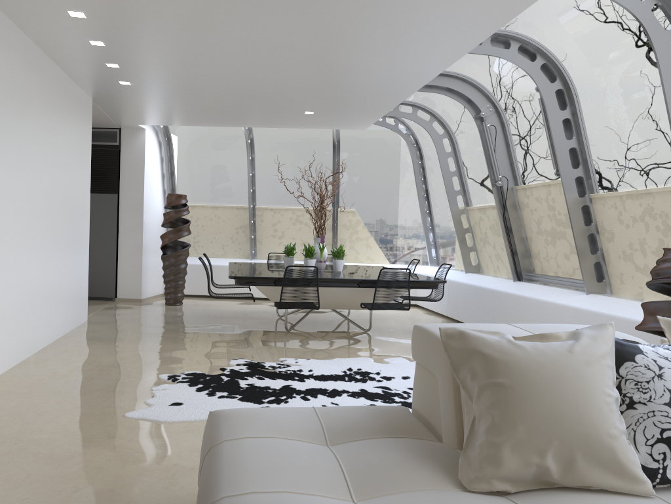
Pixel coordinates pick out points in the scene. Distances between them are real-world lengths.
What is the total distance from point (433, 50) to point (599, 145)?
6.20 ft

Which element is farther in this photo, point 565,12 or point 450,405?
point 565,12

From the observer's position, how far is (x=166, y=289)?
31.1 feet

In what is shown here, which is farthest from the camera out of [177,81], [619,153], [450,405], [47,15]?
[177,81]

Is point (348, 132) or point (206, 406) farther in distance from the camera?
point (348, 132)

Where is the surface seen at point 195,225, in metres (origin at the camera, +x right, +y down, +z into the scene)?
(-2.64, -0.50, 10.98)

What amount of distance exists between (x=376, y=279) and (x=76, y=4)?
389 centimetres

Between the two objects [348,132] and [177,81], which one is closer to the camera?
[177,81]

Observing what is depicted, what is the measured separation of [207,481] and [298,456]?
0.31 m

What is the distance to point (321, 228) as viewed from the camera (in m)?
8.03

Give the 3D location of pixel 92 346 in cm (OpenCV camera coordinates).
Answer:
(-252, 98, 603)

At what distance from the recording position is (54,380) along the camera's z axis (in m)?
4.63

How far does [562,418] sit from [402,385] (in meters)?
3.12

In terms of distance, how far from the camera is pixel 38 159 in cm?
554

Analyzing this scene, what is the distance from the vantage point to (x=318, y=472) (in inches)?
72.8

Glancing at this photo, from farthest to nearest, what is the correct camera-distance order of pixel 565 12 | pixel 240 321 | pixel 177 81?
pixel 240 321 > pixel 177 81 > pixel 565 12

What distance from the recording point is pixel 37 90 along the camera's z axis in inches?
215

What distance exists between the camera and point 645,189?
504cm

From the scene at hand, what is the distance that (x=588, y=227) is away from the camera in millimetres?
5882

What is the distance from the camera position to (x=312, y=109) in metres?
7.74

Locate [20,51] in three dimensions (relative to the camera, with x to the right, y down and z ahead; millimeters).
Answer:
(-2711, -1723, 5003)

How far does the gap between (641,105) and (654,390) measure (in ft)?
12.5

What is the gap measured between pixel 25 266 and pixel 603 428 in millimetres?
5077
